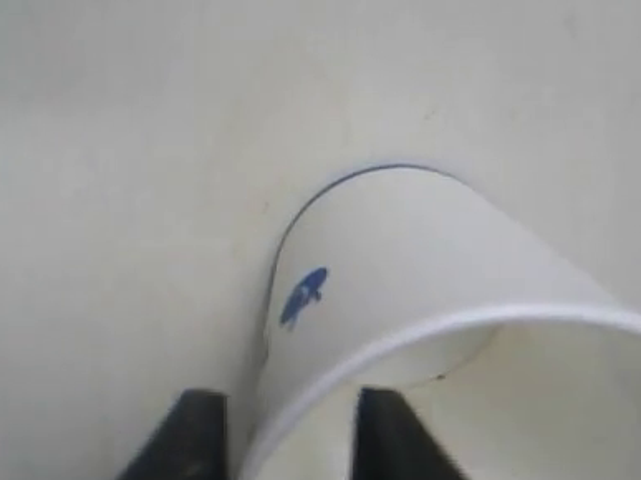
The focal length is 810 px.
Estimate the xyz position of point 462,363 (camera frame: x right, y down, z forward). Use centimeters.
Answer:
(3.2, 2.8, 18.7)

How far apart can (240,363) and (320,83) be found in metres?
0.067

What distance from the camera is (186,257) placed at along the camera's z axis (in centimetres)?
17.8

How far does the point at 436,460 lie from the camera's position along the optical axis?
0.096 metres

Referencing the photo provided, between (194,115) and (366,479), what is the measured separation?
0.091 meters

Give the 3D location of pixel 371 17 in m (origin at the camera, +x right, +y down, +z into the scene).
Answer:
(0.010, -0.045, 0.164)

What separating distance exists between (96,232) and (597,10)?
114mm

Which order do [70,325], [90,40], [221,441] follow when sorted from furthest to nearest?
[70,325] > [90,40] > [221,441]

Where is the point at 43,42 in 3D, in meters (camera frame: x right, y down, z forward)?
(-0.054, -0.039, 0.159)

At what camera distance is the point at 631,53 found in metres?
0.172

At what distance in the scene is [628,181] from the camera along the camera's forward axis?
18.3cm

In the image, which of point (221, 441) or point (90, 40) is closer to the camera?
point (221, 441)

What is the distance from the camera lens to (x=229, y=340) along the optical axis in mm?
187

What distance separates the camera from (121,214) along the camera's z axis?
0.567 feet

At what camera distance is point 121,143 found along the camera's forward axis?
0.167 metres

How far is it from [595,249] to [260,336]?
79 mm

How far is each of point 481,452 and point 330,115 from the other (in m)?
0.074

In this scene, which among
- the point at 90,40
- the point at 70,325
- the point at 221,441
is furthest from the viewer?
the point at 70,325

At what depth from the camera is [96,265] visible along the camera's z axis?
17.6 centimetres

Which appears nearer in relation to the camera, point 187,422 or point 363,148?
point 187,422

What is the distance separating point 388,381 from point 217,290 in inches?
1.77

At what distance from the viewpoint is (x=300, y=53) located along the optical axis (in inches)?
6.49

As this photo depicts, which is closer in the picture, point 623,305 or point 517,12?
point 517,12
